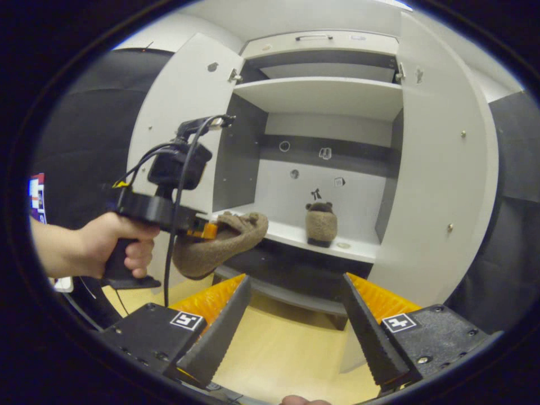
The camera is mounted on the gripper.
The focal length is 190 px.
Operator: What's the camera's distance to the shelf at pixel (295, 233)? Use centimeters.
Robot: Estimated at 43.7 cm.
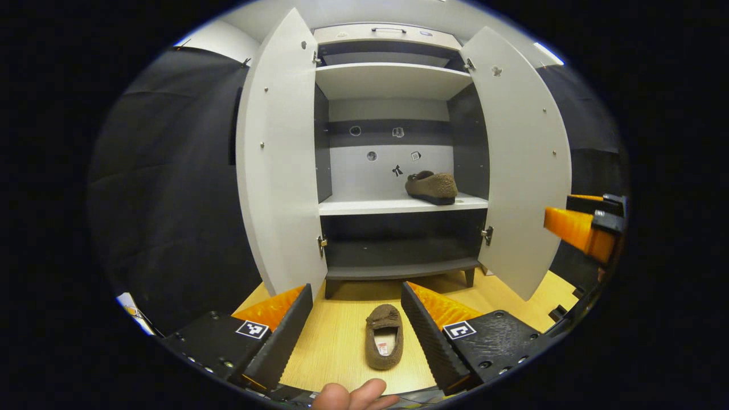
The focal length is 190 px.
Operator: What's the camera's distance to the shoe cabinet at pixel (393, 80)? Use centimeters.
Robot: Estimated at 43.4 cm.
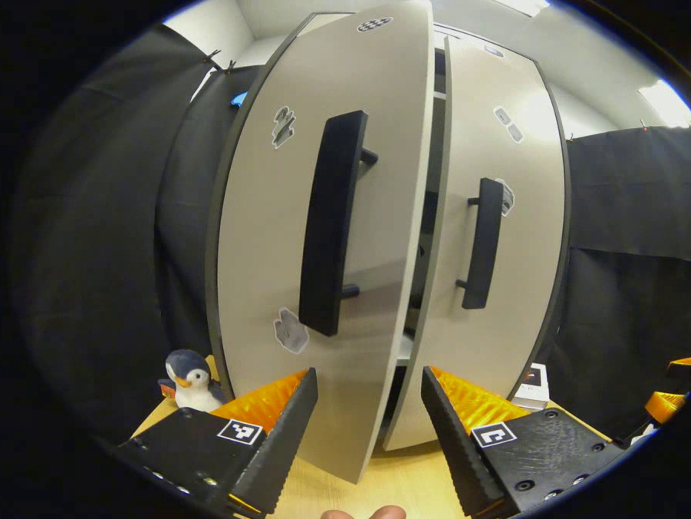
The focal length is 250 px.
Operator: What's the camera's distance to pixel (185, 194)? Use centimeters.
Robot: Estimated at 71.0 cm.
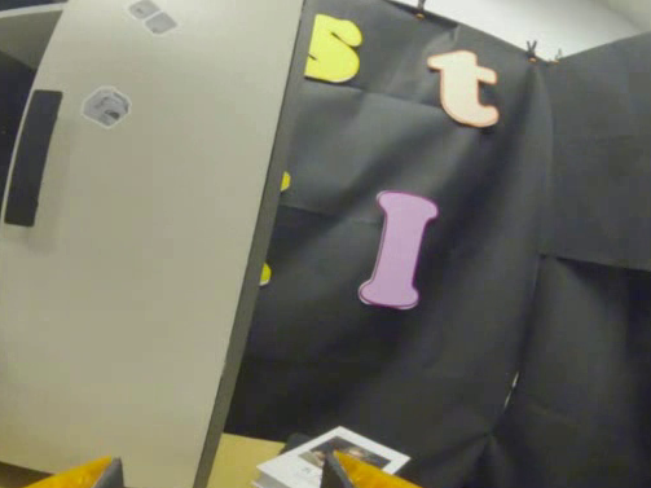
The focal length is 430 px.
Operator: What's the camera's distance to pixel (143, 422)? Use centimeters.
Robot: Estimated at 37.9 cm.
